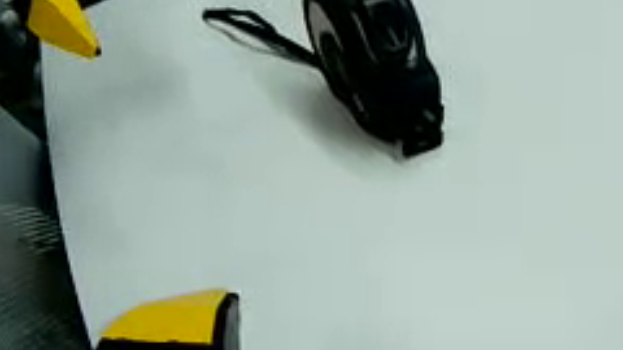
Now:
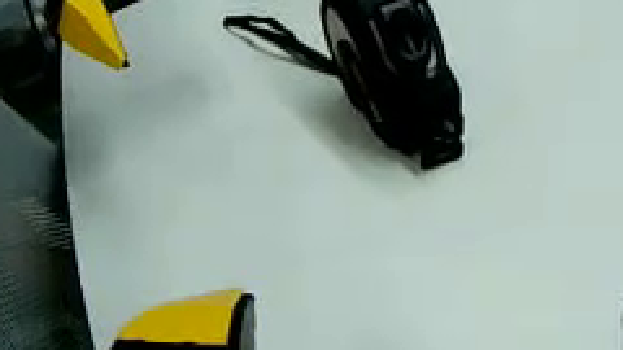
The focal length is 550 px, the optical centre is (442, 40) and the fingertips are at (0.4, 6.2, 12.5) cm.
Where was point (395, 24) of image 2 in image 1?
[378, 17]
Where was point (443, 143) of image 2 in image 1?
[423, 133]
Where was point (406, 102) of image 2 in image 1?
[388, 93]
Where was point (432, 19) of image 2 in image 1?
[412, 12]
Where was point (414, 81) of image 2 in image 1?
[395, 73]
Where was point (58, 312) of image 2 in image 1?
[44, 309]
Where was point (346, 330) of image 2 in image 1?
[331, 321]
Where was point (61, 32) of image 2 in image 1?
[31, 26]
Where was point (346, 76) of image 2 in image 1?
[328, 68]
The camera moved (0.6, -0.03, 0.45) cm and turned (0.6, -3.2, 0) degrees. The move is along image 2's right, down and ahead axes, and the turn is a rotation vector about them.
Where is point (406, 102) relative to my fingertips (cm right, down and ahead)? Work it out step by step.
In image 1: (388, 93)
Lens distortion: small
With the camera's turn undone = (388, 93) rotated by (-0.6, 3.2, 0) degrees = (419, 99)
Parallax in x = 419 − 406 = 13 px
Pixels from centre = 419 − 442 = -23 px
Depth = (focal length × move right − pixels from centre × move ahead) / parallax = (550 × 0.6 − (-23) × 0.45) / 13 = (330 − (-10.35)) / 13 = 340.35 / 13 = 26.2 cm
Right of the camera = (x − centre x) × depth / focal length = (406 − 442) × 26.2 / 550 = -1.7 cm
Down from the camera = (y − centre y) × depth / focal length = (102 − 40) × 26.2 / 550 = 3.0 cm
Offset = (right, down, depth) − fingertips = (-1.7, 3.0, 26.2) − (0.4, 6.2, 12.5) = (-2.1, -3.2, 13.7) cm
If I closed now, would that point be between the fingertips? no
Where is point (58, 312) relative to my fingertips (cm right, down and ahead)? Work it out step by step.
In image 1: (44, 309)
Lens distortion: too large to triangulate
Depth by eye ≈ 20.7 cm
Right of the camera ≈ -19.9 cm
Down from the camera ≈ 14.1 cm
Offset = (right, down, depth) − fingertips = (-19.9, 14.1, 20.7) − (0.4, 6.2, 12.5) = (-20.3, 7.9, 8.2) cm
If I closed now, would that point be between the fingertips? no
